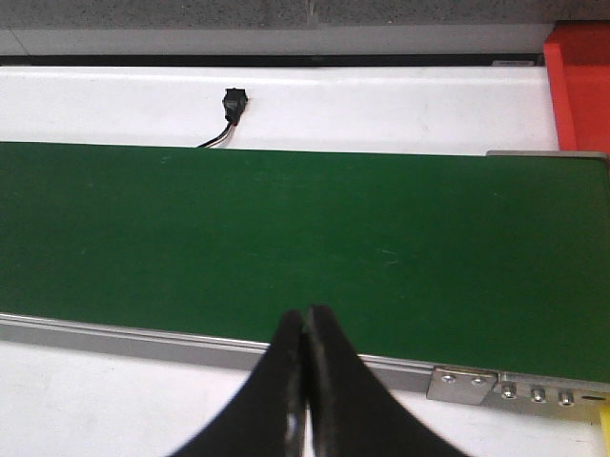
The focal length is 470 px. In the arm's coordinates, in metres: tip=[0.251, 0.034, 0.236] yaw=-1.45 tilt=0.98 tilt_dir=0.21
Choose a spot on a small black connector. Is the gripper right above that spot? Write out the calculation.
Small black connector: at (235, 99)
Going straight down, the gripper lands at: (355, 452)
Gap right in the image: about -0.099 m
Gap up in the image: about 0.333 m
Image right, in the arm's axes = (cos(yaw), sin(yaw)) = (cos(-1.45), sin(-1.45)) = (0.121, -0.993)
Image up, in the arm's axes = (-sin(yaw), cos(yaw)) = (0.993, 0.121)
Move = gap right * image right + gap up * image up = -0.099 * (0.121, -0.993) + 0.333 * (0.993, 0.121) = (0.319, 0.139) m
Goal = tip + move = (0.251, 0.034) + (0.319, 0.139) = (0.570, 0.173) m
Distance to move = sqrt(0.319^2 + 0.139^2) = 0.348 m
Lined up (within 0.02 m)? 0.348 >= 0.02, so no
